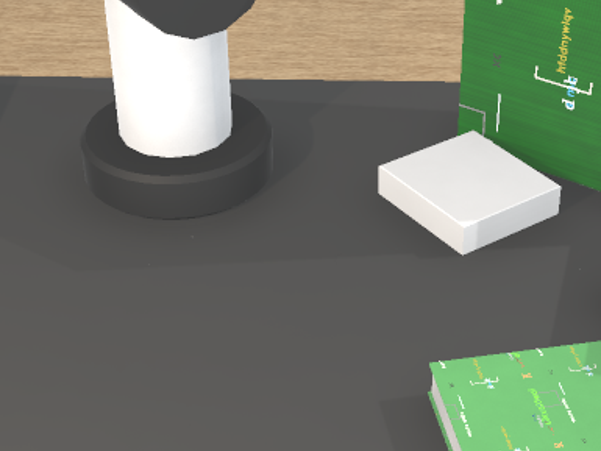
Input: Which sits in front relative to the camera, the spot at pixel (534, 447) or the spot at pixel (504, 202)?
Output: spot at pixel (534, 447)
Input: Camera-to-box seen at (469, 191) range? Use cm. Digits only.
Output: 92.5
Input: Compute the norm of the vector from the spot at pixel (504, 202) to the box seen at (469, 191). Use cm. Digits only.
Output: 2.7
Input: depth of the spot at pixel (497, 149)
Use cm. Digits only.
Output: 97.0
Input: The spot at pixel (419, 398) and the spot at pixel (544, 139): which of them is farther from the lens?
Output: spot at pixel (544, 139)
Input: depth of the spot at pixel (244, 63)
Use cm. Digits only.
Output: 293.9
